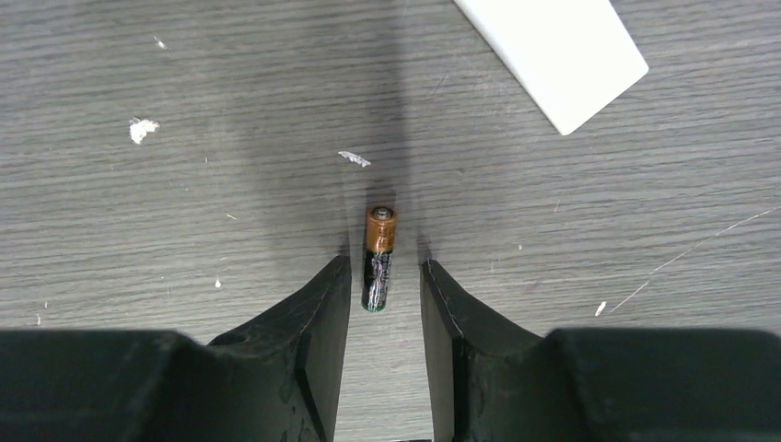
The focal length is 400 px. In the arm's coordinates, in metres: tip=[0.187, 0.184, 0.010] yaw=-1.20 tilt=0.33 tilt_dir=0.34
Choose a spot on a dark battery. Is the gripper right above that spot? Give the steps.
Dark battery: at (380, 215)
Going straight down, the gripper lands at: (384, 267)
Gap right in the picture ≈ -0.001 m
Gap up in the picture ≈ 0.024 m
Picture right, in the arm's axes = (cos(yaw), sin(yaw)) = (cos(-1.20), sin(-1.20)) = (0.362, -0.932)
Picture up, in the arm's axes = (-sin(yaw), cos(yaw)) = (0.932, 0.362)
Move = gap right × picture right + gap up × picture up = -0.001 × (0.362, -0.932) + 0.024 × (0.932, 0.362) = (0.022, 0.010) m
Target = tip + move = (0.187, 0.184) + (0.022, 0.010) = (0.209, 0.194) m
Length of the move = √(0.022² + 0.010²) = 0.024 m
Lined up (within 0.02 m)? 0.024 ≥ 0.02, so no
